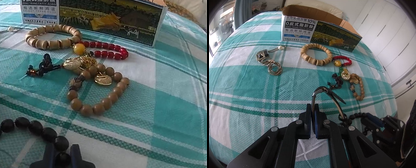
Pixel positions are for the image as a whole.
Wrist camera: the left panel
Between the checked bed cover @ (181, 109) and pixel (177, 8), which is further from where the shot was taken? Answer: pixel (177, 8)
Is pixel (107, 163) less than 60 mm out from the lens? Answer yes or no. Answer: no
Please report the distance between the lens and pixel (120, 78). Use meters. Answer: 0.193 m
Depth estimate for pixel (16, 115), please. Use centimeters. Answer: 13.3 cm
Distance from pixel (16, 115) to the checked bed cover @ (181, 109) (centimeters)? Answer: 19.2 cm
